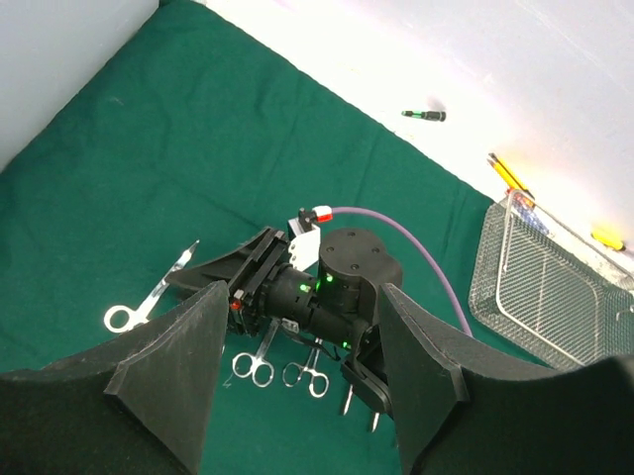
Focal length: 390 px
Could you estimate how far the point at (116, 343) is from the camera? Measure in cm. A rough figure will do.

9cm.

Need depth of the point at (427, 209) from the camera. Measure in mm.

662mm.

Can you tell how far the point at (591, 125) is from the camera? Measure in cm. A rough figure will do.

68cm.

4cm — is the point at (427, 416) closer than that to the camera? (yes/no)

No.

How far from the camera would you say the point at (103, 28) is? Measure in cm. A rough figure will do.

49cm.

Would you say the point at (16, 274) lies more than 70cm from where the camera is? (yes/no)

No.

